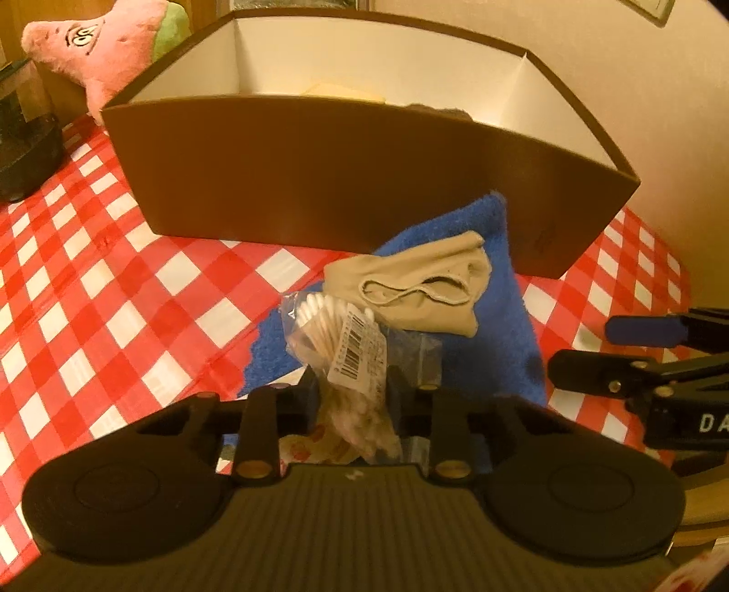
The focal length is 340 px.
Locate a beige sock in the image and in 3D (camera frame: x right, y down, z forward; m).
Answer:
[419, 284], at (0.036, -0.004, 0.187)

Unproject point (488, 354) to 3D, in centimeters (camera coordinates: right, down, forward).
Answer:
(7.7, 3.7, 18.4)

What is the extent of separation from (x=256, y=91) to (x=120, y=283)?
0.284 metres

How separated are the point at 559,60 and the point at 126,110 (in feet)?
1.447

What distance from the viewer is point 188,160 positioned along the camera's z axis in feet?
0.563

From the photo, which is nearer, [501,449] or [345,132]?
[501,449]

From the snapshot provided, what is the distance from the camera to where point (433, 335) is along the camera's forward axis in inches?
7.69

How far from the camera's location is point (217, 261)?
8.94 inches

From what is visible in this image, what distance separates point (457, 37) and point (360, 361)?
13.87 inches

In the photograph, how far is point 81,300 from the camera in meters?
0.199

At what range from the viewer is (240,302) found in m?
0.213

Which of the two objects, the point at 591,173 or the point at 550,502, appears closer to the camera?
the point at 550,502

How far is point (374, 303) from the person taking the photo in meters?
0.188

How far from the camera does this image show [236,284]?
22.0cm

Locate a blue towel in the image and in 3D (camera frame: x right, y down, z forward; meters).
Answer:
[496,337], at (0.084, 0.028, 0.190)

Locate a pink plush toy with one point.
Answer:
(100,41)

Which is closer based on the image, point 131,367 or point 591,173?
point 591,173

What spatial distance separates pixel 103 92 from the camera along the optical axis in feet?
0.867

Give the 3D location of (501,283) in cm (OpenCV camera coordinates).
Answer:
(9.5, -0.5, 20.7)

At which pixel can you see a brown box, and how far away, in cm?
(318, 181), 18.6 cm

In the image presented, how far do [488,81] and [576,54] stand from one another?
125mm
